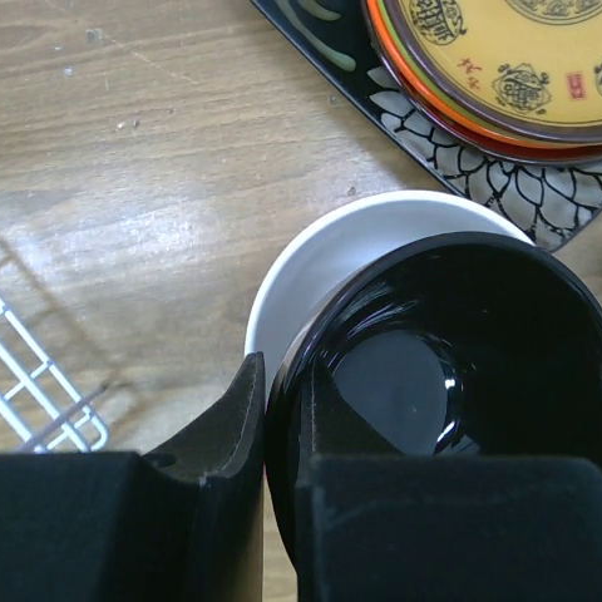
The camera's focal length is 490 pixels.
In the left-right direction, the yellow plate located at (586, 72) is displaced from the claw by 114 millimetres right.
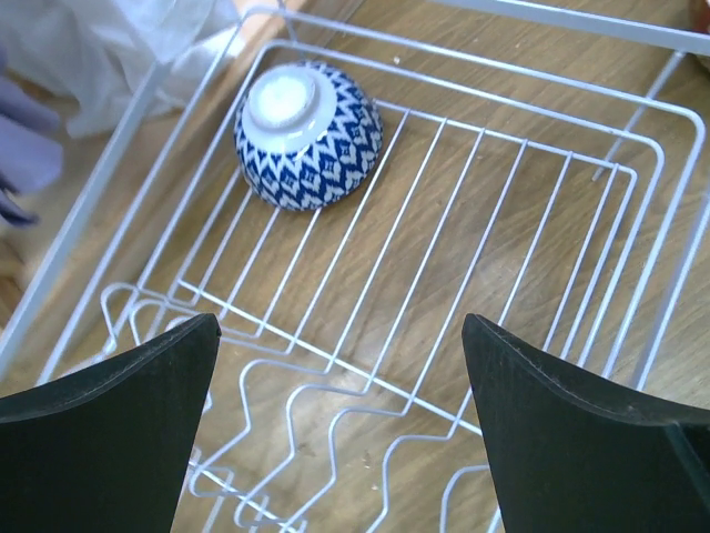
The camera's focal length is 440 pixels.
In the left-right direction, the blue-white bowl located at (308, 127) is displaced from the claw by 26 millimetres left.
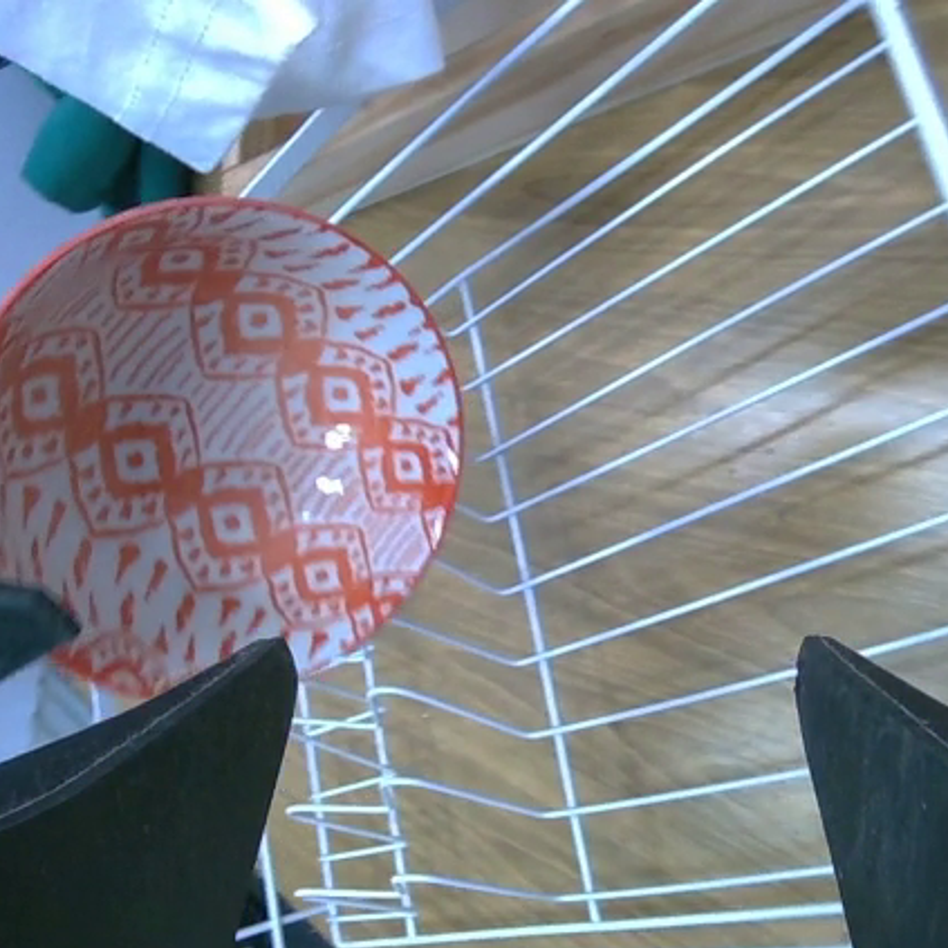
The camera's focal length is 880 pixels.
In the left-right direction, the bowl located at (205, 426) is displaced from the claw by 92 millimetres left.
